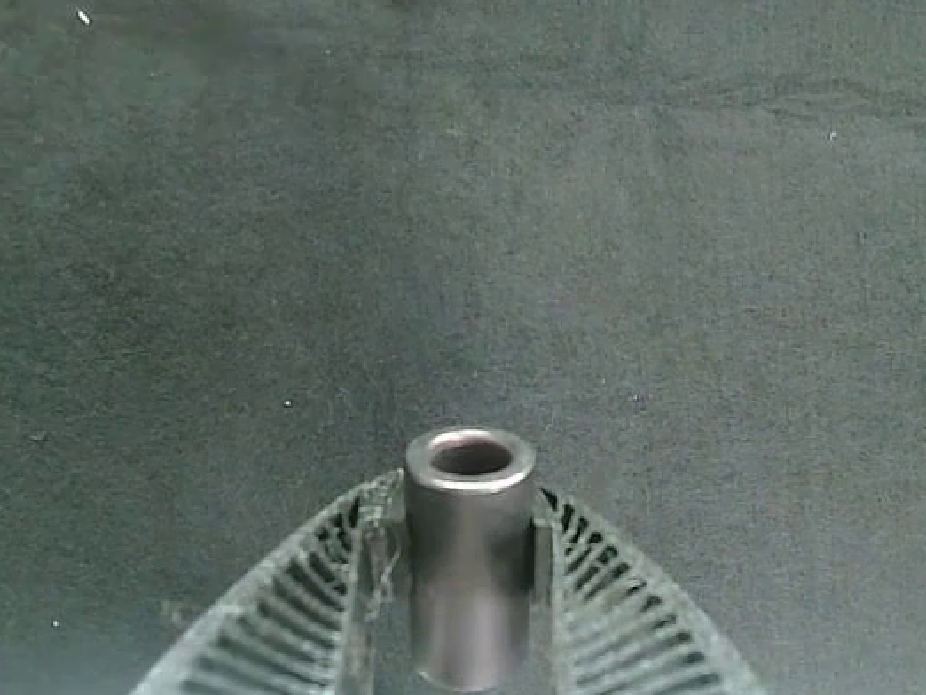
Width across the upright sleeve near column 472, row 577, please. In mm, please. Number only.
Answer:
20
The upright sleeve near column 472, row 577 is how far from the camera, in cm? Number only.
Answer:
12.3
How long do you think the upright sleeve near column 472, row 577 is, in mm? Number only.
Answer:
43
